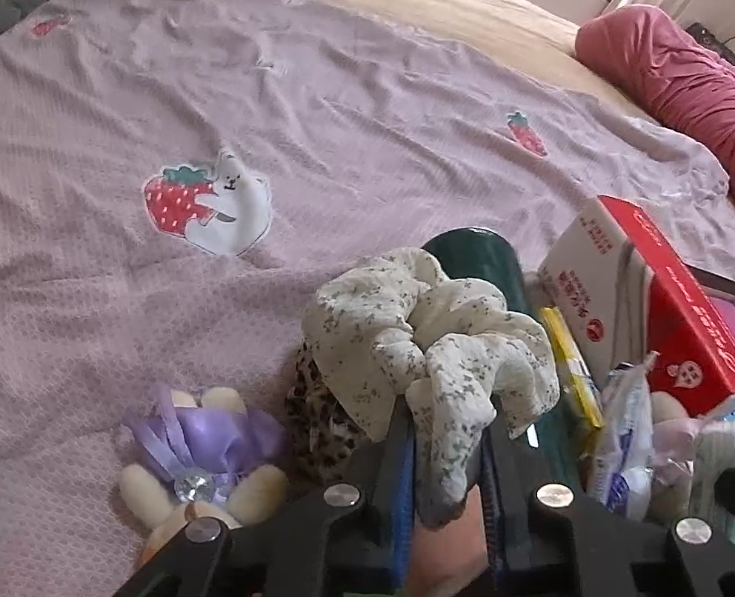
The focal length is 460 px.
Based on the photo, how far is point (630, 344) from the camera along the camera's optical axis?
10.15 inches

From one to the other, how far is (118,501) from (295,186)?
233 mm

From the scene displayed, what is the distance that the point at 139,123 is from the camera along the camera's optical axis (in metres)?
0.297

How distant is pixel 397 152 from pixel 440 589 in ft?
1.134

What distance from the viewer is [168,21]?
0.391 metres

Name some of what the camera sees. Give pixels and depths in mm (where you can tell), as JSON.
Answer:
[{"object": "dark green cylinder", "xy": [494, 258], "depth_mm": 236}, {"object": "cream floral cloth", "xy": [435, 347], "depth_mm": 116}, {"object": "purple dress", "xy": [201, 451], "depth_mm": 159}, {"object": "lilac bedspread", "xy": [87, 103], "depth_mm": 287}, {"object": "leopard-print fabric", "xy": [320, 429]}]

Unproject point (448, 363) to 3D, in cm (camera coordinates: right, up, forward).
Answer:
(2.0, -1.6, 11.1)

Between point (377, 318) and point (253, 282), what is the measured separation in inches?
4.24

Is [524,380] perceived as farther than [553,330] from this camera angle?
No

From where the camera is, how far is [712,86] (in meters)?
0.804

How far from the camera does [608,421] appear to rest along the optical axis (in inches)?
6.93

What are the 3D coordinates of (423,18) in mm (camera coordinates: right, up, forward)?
(81, 503, 704)

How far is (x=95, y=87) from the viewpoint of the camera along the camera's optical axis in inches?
11.89

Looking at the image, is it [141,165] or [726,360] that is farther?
[141,165]

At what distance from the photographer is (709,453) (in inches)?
5.71

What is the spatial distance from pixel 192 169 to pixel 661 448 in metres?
0.334

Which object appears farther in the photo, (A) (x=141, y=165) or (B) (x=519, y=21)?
(B) (x=519, y=21)

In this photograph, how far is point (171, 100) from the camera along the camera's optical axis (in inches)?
12.73
